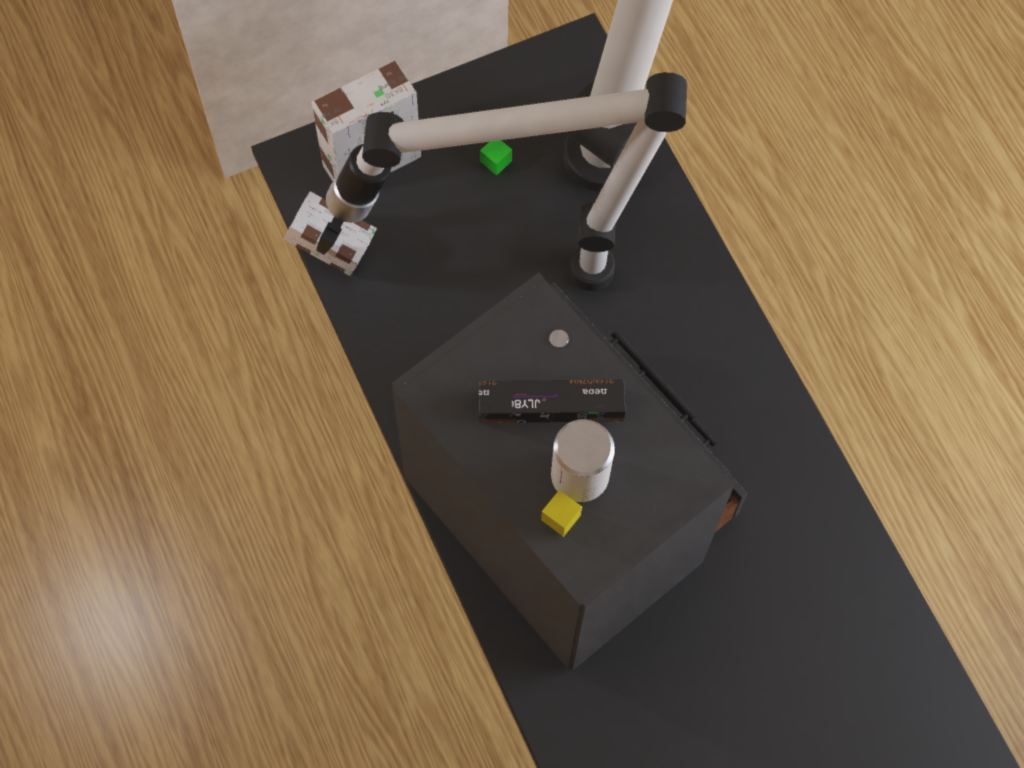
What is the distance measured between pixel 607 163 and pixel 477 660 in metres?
1.013

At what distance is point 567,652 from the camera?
242.2 cm

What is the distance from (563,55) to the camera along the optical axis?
2.879 metres

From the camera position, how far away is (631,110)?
7.369 feet

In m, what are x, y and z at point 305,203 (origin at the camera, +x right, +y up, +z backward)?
(-0.313, 0.274, -2.632)

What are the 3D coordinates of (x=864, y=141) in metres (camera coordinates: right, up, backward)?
(0.735, 0.506, -3.622)

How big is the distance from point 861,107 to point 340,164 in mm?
1414

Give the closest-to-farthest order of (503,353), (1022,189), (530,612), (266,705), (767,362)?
(503,353) < (530,612) < (767,362) < (266,705) < (1022,189)

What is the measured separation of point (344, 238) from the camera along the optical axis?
2.638 metres

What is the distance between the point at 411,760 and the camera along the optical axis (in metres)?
3.135

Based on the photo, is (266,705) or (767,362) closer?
(767,362)

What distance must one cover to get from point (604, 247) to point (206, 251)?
47.09 inches

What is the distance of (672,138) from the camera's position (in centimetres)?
362.0

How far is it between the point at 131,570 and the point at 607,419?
1.351 m

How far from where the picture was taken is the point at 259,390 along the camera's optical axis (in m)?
3.399

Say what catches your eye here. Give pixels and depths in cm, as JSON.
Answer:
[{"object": "block", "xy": [561, 513], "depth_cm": 216.8}, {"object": "box", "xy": [551, 401], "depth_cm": 222.4}]

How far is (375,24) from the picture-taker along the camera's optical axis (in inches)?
130.68

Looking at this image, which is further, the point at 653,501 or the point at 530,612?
the point at 530,612
